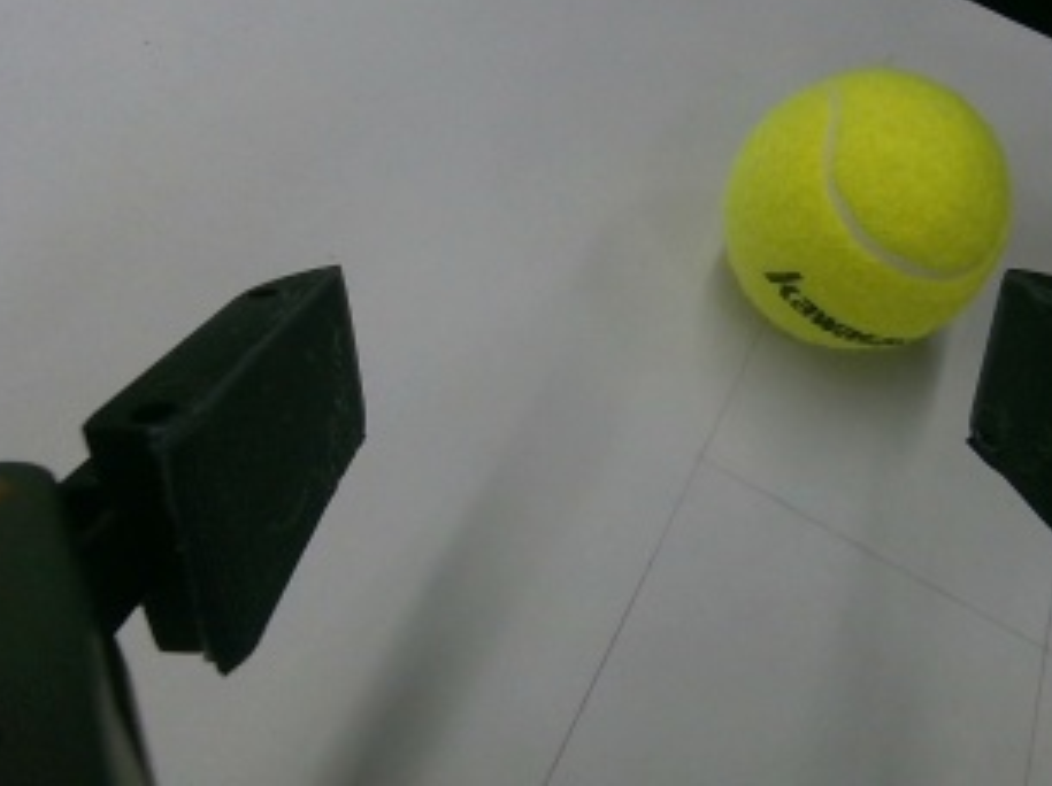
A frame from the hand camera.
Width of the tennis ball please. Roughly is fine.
0.06 metres
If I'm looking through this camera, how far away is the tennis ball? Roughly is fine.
0.16 metres
